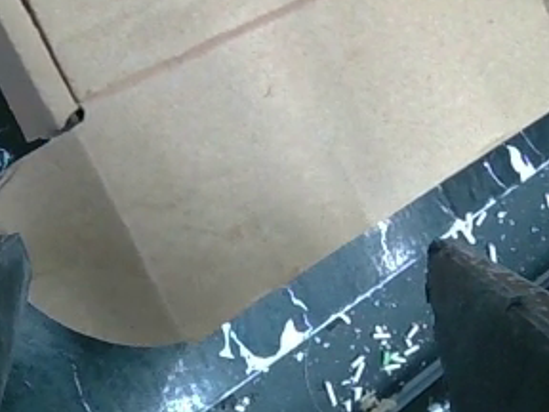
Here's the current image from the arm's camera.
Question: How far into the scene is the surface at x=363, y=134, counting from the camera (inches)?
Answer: 6.5

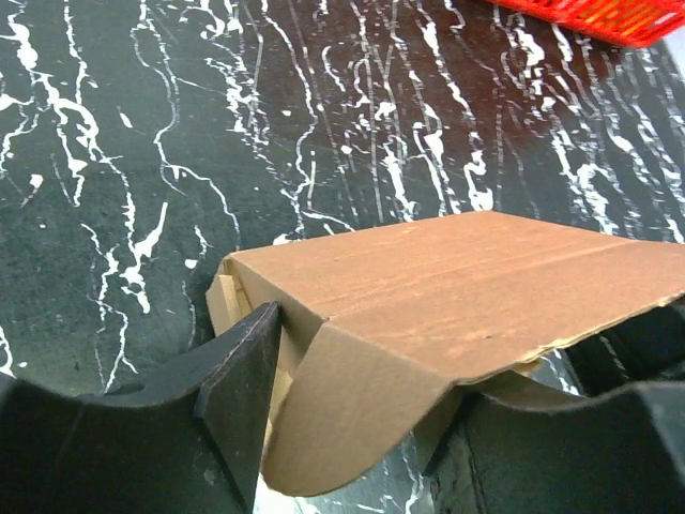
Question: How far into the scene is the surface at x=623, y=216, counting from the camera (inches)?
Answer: 15.9

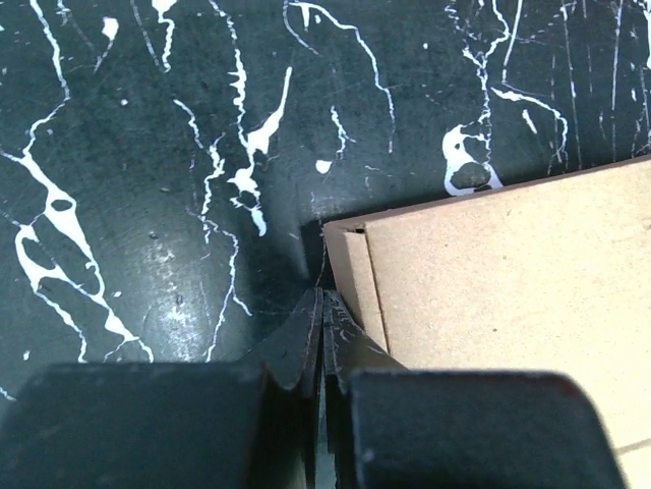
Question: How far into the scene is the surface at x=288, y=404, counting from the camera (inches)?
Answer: 1.9

